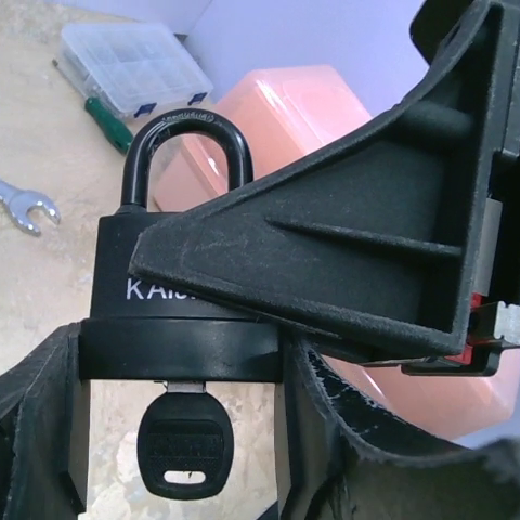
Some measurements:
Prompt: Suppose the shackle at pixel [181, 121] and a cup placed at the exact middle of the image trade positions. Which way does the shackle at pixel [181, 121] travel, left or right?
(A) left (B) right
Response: B

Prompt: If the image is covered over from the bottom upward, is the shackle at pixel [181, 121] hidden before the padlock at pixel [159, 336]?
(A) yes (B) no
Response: B

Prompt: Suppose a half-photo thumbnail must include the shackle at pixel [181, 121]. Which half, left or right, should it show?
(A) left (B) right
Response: A

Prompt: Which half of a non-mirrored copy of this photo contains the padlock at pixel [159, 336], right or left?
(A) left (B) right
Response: A

